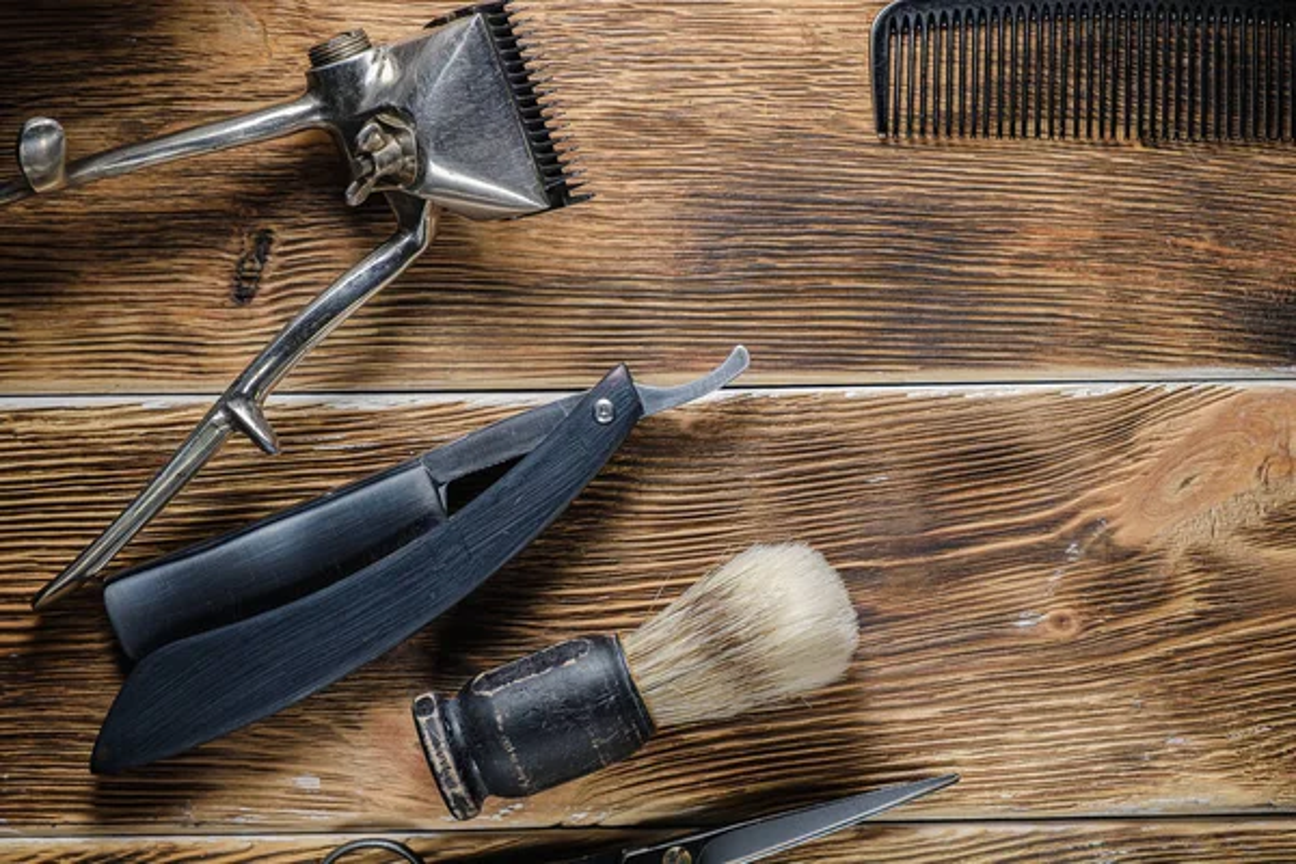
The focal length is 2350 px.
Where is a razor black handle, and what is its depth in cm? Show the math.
Location: (359, 601)
Edge pixels: (91, 765), (640, 415)
Apparent size = √((640 − 91)² + (765 − 415)²) = 651 px
True size ≈ 14.0 cm
Depth = focal length × true size ÷ apparent size = 2350 × 14.0 ÷ 651 = 50.5 cm
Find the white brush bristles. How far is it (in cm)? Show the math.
Location: (746, 638)
Edge pixels: (638, 685), (845, 590)
Apparent size = √((845 − 638)² + (685 − 590)²) = 228 px
True size ≈ 4.9 cm
Depth = focal length × true size ÷ apparent size = 2350 × 4.9 ÷ 228 = 50.5 cm
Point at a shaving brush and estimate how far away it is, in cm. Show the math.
Location: (640, 679)
Edge pixels: (433, 765), (847, 597)
Apparent size = √((847 − 433)² + (765 − 597)²) = 447 px
True size ≈ 9.7 cm
Depth = focal length × true size ÷ apparent size = 2350 × 9.7 ÷ 447 = 51.0 cm
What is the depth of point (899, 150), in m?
0.533
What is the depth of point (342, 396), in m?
0.527
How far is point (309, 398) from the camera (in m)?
0.526
